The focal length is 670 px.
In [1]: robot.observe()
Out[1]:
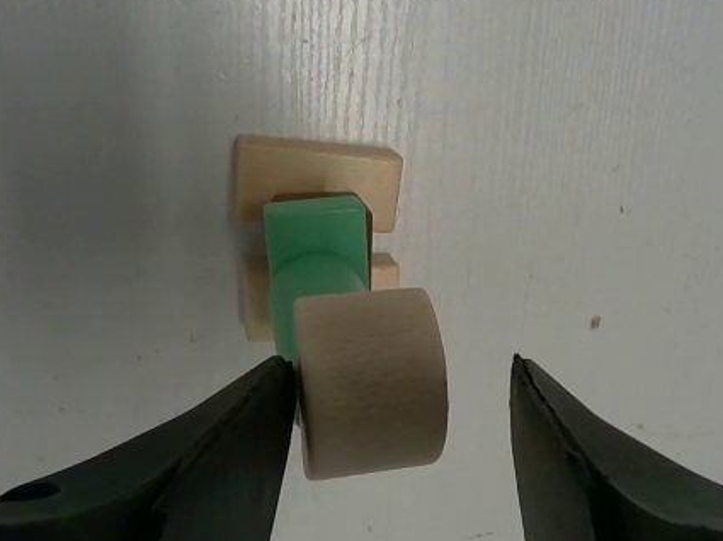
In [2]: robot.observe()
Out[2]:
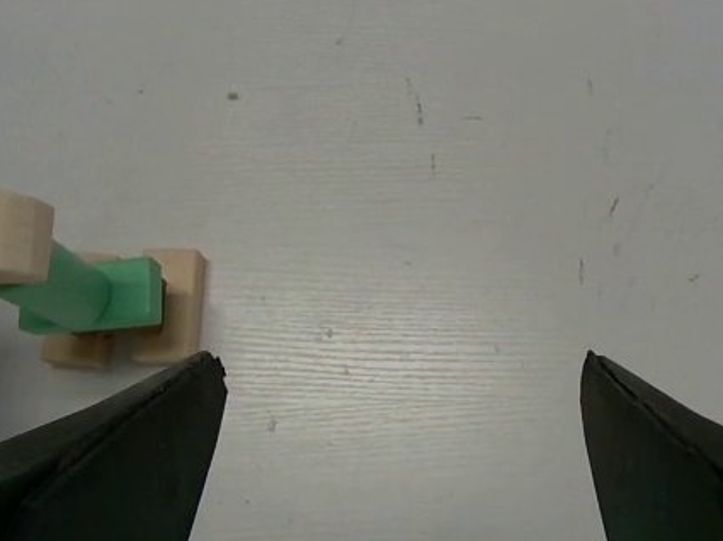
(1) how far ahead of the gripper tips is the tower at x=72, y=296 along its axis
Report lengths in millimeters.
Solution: Roughly 91 millimetres
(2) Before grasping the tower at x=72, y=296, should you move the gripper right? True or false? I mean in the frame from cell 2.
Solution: False
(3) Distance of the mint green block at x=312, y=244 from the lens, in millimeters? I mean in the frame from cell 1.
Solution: Roughly 203 millimetres
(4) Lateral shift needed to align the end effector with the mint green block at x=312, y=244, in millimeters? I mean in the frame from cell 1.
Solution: Left by 30 millimetres
